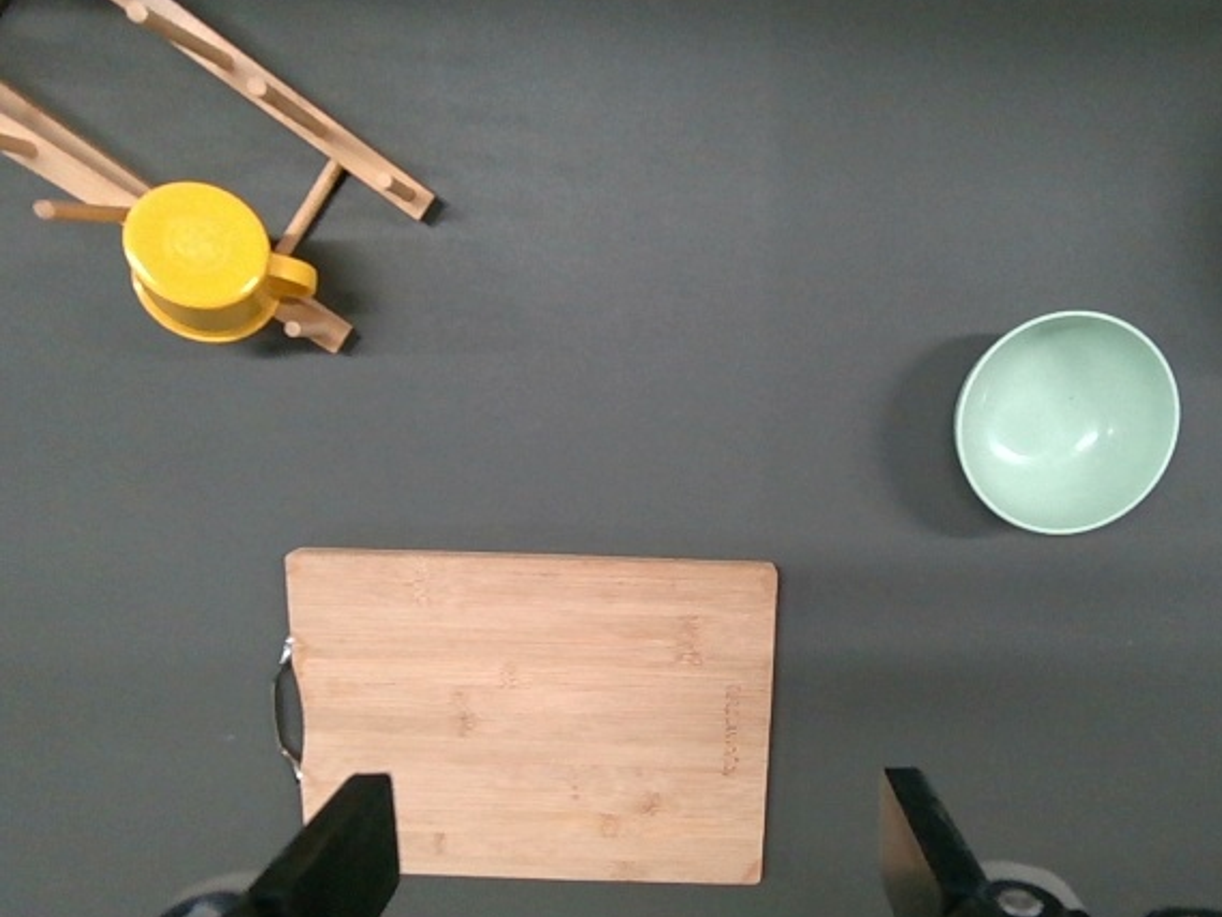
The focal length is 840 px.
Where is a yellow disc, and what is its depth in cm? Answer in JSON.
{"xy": [196, 248], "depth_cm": 43.1}
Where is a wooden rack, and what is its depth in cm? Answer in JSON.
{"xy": [271, 95], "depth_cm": 41.7}
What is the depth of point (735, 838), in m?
0.60
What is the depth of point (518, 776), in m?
0.59
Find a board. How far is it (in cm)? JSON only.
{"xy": [531, 711], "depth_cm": 57.8}
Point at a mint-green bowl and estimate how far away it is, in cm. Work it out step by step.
Location: (1066, 419)
Edges: (954, 423), (1177, 423)
Size in the image = 1177 − 954 = 223 px
Physical size ≈ 13.2 cm
Distance from the camera = focal length × physical size ÷ size in the image = 840 × 13.2 ÷ 223 = 49.7 cm
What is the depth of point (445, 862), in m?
0.60
